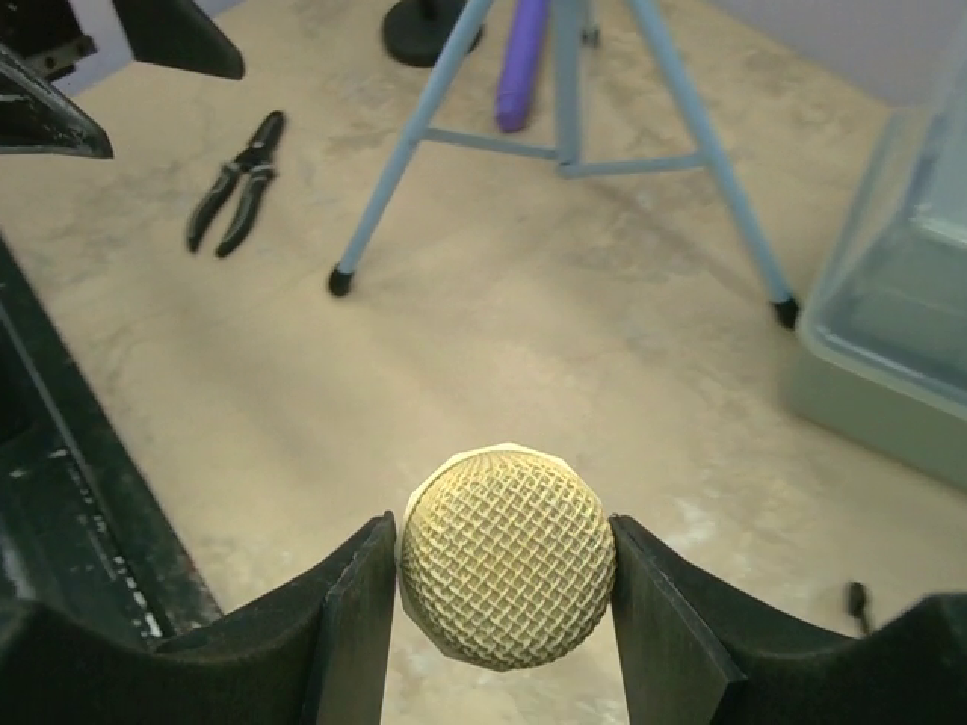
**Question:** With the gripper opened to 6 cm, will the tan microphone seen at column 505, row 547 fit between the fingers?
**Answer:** Yes

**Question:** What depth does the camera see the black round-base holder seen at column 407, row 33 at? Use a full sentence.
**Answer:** The black round-base holder seen at column 407, row 33 sits 67.9 cm from the camera.

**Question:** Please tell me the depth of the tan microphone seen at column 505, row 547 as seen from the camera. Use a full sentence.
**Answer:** The z-distance from the camera to the tan microphone seen at column 505, row 547 is 12.1 cm.

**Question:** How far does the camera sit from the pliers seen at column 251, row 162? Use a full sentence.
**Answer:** Measured from the camera, the pliers seen at column 251, row 162 is 62.6 cm away.

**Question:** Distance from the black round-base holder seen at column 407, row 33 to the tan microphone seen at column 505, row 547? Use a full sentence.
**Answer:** The actual distance between the tan microphone seen at column 505, row 547 and the black round-base holder seen at column 407, row 33 is close to 68.6 cm.

